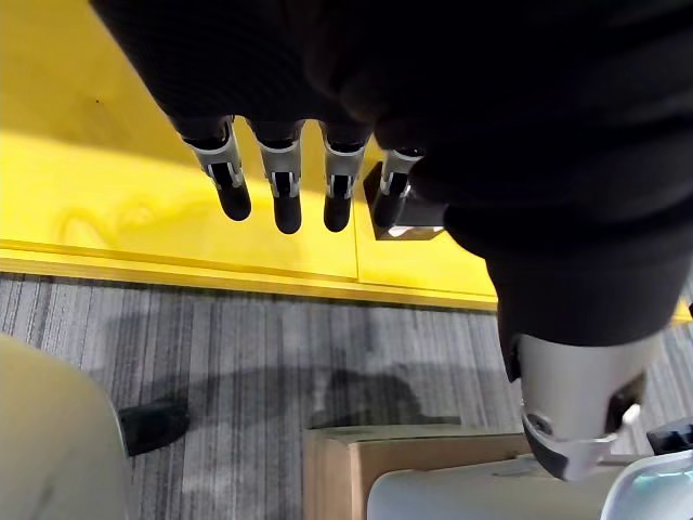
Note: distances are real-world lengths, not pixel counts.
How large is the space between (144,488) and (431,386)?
1.615 feet

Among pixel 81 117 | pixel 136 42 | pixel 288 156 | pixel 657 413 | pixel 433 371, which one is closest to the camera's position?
pixel 136 42

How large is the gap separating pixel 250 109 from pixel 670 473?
245 millimetres

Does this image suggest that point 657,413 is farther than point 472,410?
Yes

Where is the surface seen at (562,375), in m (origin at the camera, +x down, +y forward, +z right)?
(0.023, 0.071, 0.045)

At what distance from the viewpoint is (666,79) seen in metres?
0.039

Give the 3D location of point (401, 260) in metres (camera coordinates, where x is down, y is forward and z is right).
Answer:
(-0.016, 0.466, 0.069)

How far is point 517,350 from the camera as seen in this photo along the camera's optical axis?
0.081 metres

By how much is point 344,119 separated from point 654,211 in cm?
8.2

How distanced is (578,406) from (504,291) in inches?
1.31

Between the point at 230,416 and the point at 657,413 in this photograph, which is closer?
the point at 230,416

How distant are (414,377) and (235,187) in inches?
22.73

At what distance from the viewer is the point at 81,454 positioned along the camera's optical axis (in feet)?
0.510

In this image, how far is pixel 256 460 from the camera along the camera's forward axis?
1.640 feet

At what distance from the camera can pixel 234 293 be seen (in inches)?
22.09

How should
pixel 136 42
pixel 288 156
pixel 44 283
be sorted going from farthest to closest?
pixel 44 283 > pixel 288 156 > pixel 136 42

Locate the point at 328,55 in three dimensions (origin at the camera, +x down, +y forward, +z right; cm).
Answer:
(-3.6, 5.5, -0.4)

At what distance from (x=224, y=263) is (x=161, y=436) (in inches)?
11.48

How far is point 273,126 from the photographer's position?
116 millimetres

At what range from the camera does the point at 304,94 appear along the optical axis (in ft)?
0.268

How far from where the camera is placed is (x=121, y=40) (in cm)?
6.7

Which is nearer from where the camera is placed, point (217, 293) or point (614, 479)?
point (614, 479)

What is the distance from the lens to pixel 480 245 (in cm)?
6.9
